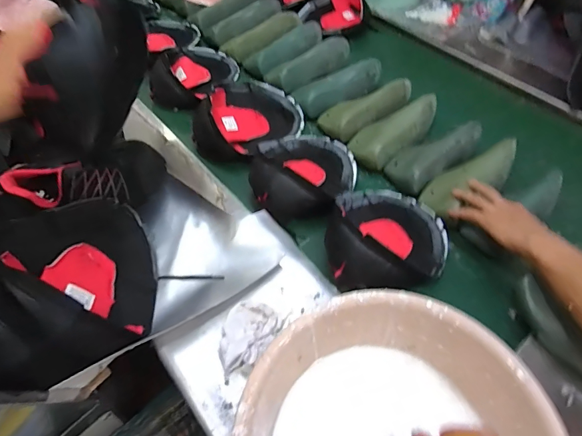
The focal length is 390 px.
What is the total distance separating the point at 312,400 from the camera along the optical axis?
1.704 feet

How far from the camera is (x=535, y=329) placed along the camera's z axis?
0.560 meters

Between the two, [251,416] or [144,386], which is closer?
[251,416]

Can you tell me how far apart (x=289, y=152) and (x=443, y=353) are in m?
0.493

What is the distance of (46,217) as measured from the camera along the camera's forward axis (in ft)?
1.640

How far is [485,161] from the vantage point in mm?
748

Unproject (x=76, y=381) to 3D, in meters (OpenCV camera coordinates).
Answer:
(-0.247, 0.189, 0.465)

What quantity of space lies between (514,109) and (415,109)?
1.082ft

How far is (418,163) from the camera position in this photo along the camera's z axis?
2.555 feet

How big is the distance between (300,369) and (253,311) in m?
0.126

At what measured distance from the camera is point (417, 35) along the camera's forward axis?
3.962 ft

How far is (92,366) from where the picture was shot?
459 mm

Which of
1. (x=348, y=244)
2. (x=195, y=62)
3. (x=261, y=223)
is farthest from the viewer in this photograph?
(x=195, y=62)

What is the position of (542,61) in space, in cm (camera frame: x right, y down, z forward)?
(74.1, -46.0, 113.2)

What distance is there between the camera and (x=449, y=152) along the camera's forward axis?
2.551ft

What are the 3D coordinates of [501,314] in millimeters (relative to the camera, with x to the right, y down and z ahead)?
(339, 156, 623)

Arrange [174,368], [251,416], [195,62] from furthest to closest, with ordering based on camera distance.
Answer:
1. [195,62]
2. [174,368]
3. [251,416]

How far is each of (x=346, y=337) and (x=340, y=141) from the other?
0.478m

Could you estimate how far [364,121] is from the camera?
87.6 centimetres

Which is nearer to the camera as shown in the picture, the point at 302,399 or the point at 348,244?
the point at 302,399

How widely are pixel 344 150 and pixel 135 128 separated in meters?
0.406

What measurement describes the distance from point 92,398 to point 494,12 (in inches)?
59.22

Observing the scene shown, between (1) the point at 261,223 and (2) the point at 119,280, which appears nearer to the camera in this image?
(2) the point at 119,280
